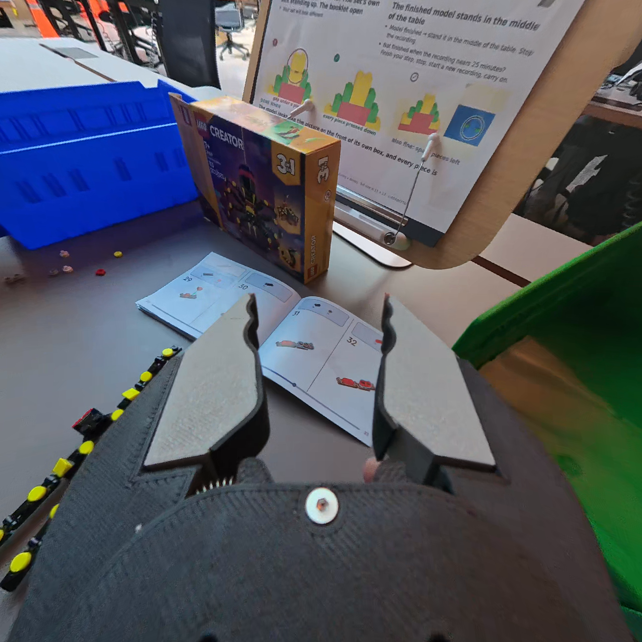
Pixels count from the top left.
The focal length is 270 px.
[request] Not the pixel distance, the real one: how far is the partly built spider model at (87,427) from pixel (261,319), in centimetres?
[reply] 15.1 cm
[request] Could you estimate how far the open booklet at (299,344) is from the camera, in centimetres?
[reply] 24.4 cm
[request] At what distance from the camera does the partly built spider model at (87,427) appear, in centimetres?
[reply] 18.4 cm
